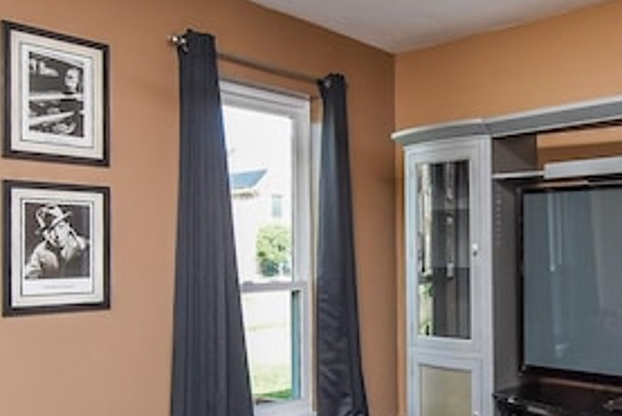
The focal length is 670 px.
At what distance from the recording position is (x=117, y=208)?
316 centimetres

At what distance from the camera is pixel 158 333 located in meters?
3.24

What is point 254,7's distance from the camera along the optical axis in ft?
12.2

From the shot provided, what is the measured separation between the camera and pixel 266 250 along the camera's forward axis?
3939 millimetres

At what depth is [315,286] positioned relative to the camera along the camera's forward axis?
396 centimetres

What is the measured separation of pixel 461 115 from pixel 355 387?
177 cm

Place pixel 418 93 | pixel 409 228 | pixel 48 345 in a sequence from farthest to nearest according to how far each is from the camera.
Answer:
pixel 418 93 → pixel 409 228 → pixel 48 345

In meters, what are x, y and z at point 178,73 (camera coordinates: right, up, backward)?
(-0.60, 0.63, -3.39)

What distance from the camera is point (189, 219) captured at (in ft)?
10.7

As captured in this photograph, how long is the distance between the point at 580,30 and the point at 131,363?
282 centimetres

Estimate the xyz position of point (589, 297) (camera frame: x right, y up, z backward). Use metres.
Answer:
(1.28, -0.41, -2.90)

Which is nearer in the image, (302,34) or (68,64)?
(68,64)

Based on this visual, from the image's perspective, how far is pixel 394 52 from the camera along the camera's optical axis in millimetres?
4473

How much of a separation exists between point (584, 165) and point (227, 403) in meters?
2.01

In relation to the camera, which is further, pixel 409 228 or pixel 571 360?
pixel 409 228

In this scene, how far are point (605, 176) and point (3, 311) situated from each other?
259 centimetres

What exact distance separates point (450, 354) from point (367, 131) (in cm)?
160

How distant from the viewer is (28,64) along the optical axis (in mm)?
2955

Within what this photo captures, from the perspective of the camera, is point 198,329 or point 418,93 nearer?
point 198,329

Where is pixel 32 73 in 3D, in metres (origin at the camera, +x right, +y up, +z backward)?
(-1.09, 0.53, -2.96)

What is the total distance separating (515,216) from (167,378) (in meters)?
1.87

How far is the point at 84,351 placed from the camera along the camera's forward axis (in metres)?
3.01

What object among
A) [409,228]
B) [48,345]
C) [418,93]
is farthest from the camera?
[418,93]
